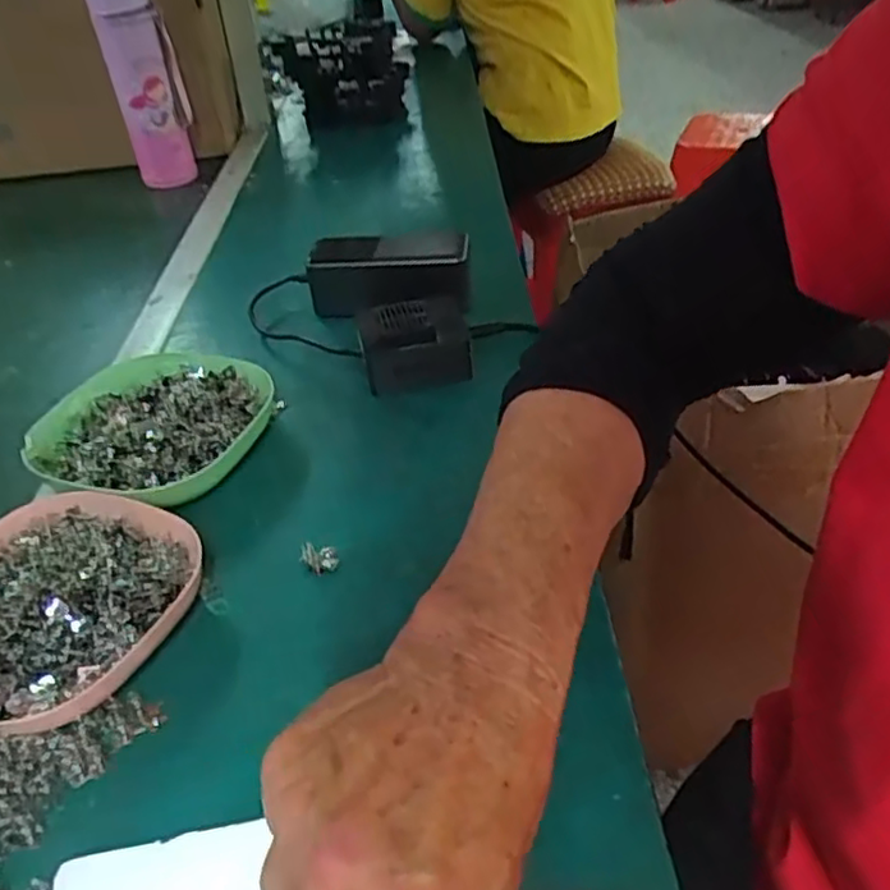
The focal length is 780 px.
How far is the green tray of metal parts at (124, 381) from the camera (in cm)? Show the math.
Edges: (34, 423), (258, 439)
True size ≈ 14.9 cm
Size in pixels = √((258 - 34)² + (439 - 423)²) = 225 px
Depth = focal length × true size / size in pixels = 780 × 14.9 / 225 = 51.7 cm
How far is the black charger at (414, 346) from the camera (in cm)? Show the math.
Edges: (362, 353), (470, 336)
True size ≈ 8.1 cm
Size in pixels = √((470 - 362)² + (353 - 336)²) = 109 px
Depth = focal length × true size / size in pixels = 780 × 8.1 / 109 = 58.0 cm
